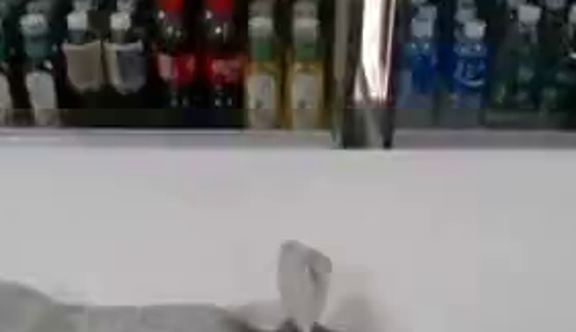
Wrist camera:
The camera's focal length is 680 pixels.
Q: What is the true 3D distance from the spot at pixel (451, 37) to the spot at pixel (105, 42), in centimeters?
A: I get 54.1 cm.
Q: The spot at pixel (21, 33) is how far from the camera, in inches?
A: 42.7 in.
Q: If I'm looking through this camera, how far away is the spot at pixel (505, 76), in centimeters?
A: I'd estimate 109.0 cm.
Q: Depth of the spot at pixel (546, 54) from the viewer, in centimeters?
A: Looks like 108.0 cm.
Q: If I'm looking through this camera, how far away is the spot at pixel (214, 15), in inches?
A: 42.6 in, roughly.
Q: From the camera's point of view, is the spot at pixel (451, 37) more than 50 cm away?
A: yes
